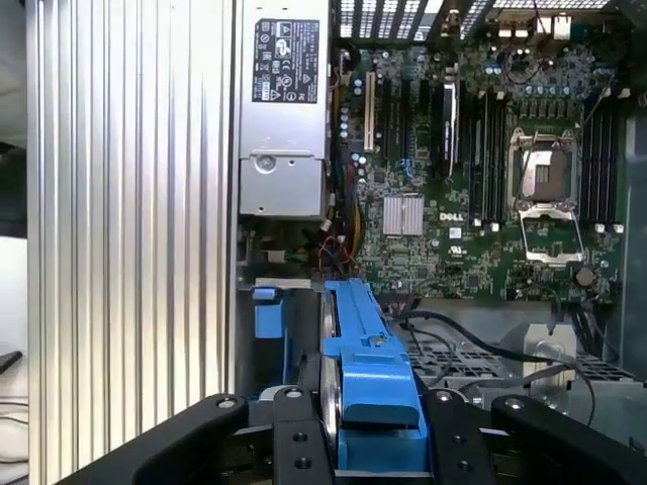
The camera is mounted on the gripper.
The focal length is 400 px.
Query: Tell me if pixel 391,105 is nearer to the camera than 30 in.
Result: yes
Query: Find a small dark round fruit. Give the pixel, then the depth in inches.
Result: There isn't a small dark round fruit in this view.
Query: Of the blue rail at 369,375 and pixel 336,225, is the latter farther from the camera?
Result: yes
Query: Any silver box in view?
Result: yes
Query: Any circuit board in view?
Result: yes
